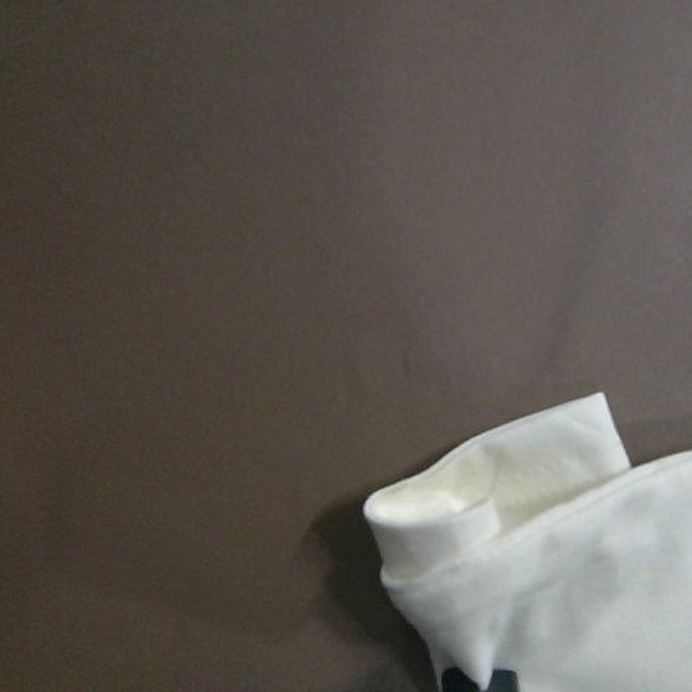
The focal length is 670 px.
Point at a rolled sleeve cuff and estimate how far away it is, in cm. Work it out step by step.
Location: (490, 485)
Endpoints: (377, 543), (613, 422)
Size in pixels = √((613 - 377)² + (543 - 422)²) = 265 px
Real size ≈ 6.2 cm
Distance = focal length · real size / size in pixels = 670 · 6.2 / 265 = 15.7 cm
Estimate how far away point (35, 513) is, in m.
0.152
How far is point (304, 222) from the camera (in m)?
0.158
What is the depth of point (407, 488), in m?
0.157
